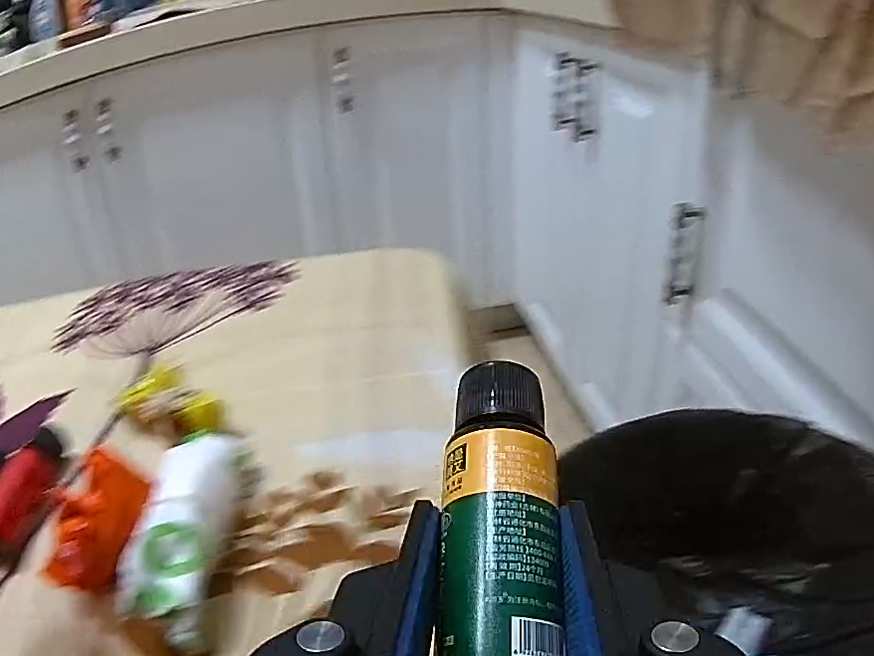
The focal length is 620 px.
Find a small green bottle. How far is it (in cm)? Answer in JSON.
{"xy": [500, 554], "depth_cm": 10.1}
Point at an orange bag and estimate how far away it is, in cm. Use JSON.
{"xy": [97, 525], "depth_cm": 17.8}
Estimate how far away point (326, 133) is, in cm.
100.9
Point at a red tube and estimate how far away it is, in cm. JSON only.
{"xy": [17, 490], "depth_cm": 20.0}
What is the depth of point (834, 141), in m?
0.314
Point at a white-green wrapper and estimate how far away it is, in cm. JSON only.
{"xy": [181, 535], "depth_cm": 17.6}
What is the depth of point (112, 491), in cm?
18.5
